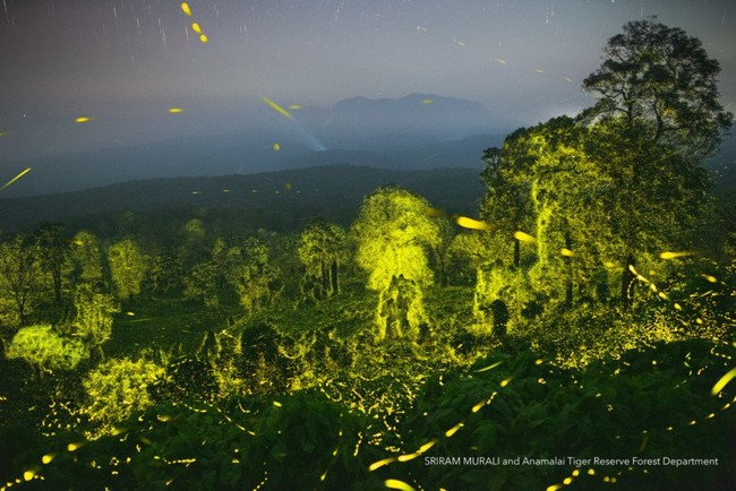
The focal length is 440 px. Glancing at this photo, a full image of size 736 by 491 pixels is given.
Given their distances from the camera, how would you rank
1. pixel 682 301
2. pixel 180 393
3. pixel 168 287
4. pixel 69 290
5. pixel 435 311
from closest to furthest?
pixel 682 301
pixel 180 393
pixel 435 311
pixel 69 290
pixel 168 287

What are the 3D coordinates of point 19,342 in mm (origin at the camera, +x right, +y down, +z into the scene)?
(-24299, 6756, 30406)

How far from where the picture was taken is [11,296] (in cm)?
4188

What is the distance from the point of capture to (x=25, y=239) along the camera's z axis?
50875 millimetres

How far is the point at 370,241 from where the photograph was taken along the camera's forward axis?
39719mm

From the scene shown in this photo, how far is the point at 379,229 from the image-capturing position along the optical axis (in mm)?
39531

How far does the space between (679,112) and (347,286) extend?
3506cm

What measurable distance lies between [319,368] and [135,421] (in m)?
12.8

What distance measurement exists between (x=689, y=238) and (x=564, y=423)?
863 inches

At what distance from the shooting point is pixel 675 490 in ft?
14.5

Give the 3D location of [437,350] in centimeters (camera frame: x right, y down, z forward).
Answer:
(330, 496, 2062)

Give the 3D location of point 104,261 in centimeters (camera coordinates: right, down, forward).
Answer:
(-4766, 297, 7888)

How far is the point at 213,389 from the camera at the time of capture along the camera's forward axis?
666 inches

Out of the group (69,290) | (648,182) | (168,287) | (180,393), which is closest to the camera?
(180,393)

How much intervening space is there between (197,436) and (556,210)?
22549 mm

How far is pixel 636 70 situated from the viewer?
23875 millimetres

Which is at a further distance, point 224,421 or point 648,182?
point 648,182

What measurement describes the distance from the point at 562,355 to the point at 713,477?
10.2 meters

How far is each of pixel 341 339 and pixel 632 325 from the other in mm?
14490

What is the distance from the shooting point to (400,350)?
21.0 metres

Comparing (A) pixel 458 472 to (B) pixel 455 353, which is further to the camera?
(B) pixel 455 353

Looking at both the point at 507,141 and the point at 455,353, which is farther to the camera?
the point at 507,141

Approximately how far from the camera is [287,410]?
5.46 metres
